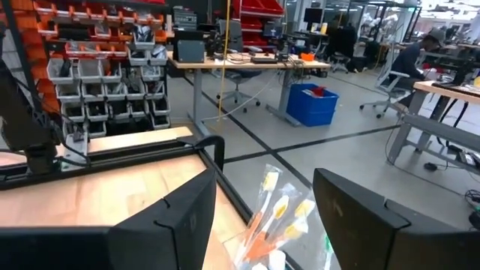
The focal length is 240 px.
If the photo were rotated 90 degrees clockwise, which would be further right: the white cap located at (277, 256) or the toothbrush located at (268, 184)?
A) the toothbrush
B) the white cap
A)
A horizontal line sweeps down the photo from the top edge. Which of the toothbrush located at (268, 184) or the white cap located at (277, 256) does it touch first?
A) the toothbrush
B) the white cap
A)
